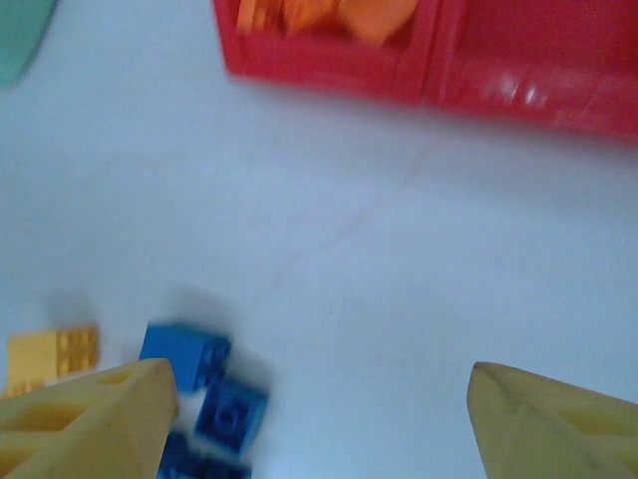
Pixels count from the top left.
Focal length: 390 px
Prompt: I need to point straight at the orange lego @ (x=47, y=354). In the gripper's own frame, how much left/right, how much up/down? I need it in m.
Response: left 0.172 meters, down 0.102 meters

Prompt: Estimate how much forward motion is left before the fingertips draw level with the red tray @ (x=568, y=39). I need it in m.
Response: ~0.178 meters

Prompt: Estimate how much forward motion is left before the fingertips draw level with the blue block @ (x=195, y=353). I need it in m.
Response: ~0.098 meters

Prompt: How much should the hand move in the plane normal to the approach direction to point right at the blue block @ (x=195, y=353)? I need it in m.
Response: left 0.071 meters, down 0.084 meters

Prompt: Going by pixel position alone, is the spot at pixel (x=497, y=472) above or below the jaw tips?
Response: below

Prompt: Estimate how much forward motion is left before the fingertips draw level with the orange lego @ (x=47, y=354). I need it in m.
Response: ~0.114 meters

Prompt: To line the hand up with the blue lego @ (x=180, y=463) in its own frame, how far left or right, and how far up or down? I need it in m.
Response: left 0.082 meters, down 0.146 meters

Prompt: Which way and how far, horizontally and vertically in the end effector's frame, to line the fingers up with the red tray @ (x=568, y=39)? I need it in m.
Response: right 0.138 meters, up 0.075 meters

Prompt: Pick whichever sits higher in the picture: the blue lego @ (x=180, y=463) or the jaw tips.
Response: the jaw tips

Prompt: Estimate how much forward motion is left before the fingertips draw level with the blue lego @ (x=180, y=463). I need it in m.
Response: ~0.074 meters

